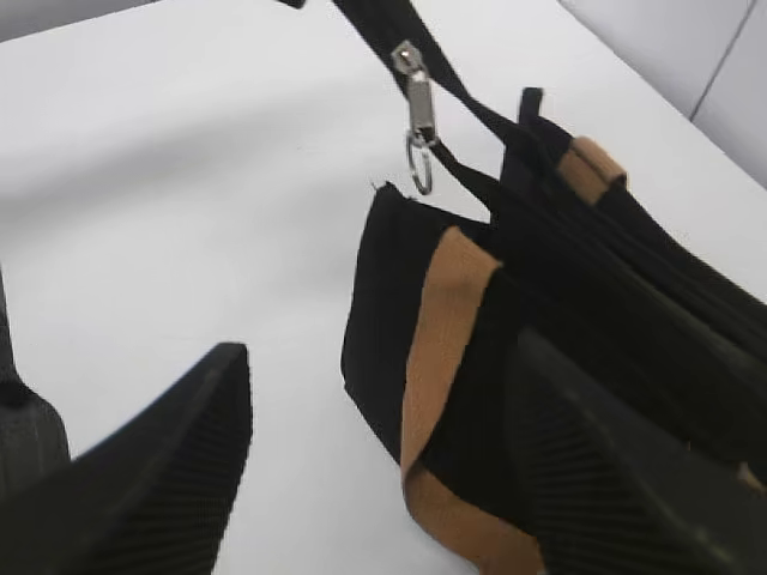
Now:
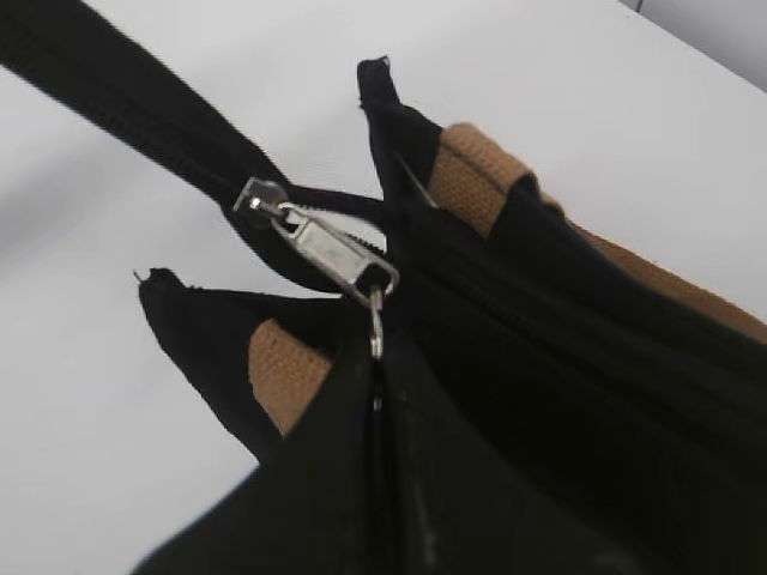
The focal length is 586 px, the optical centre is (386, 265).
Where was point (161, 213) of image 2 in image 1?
[291, 183]
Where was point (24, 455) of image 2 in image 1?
[153, 334]
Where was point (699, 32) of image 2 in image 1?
[738, 149]
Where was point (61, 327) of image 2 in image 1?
[198, 247]
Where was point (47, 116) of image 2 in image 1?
[211, 90]
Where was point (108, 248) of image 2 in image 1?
[245, 198]
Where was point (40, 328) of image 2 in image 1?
[181, 244]
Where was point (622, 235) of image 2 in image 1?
hidden
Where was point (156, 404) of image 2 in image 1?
[265, 319]
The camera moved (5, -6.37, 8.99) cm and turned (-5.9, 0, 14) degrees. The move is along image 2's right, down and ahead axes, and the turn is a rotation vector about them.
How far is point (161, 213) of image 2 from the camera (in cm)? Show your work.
In image 1: (291, 183)
Lens distortion: small
Without the rotation = (291, 183) rotated by (5.9, 0, -14) degrees = (265, 147)
Shift in x = 265 - 161 = 104 px
Pixels from centre = 265 - 386 = -121 px
Depth = (focal length * move right - pixels from centre * move ahead) / shift = (586 * 5 - (-121) * 8.99) / 104 = (2930 - (-1087.79)) / 104 = 4017.79 / 104 = 38.6 cm
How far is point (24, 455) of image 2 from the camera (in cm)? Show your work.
In image 1: (153, 334)
Lens distortion: small
Without the rotation = (153, 334) rotated by (5.9, 0, -14) degrees = (172, 327)
Shift in x = 172 - 24 = 148 px
Pixels from centre = 172 - 386 = -214 px
Depth = (focal length * move right - pixels from centre * move ahead) / shift = (586 * 5 - (-214) * 8.99) / 148 = (2930 - (-1923.86)) / 148 = 4853.86 / 148 = 32.8 cm
